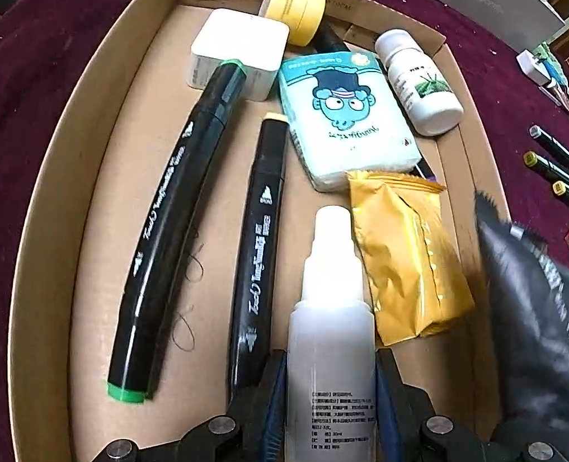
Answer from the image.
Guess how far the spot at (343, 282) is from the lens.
11.2 centimeters
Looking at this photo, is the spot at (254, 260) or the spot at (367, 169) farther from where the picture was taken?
The spot at (367, 169)
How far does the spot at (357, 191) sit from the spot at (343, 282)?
4.4 centimeters
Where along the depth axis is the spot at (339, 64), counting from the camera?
16.4 centimeters
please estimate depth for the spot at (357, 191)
13.9 centimeters
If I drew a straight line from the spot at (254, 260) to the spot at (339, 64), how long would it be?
11.3 centimeters
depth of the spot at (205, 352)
12.0 centimeters
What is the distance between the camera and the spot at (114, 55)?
13.0 centimeters
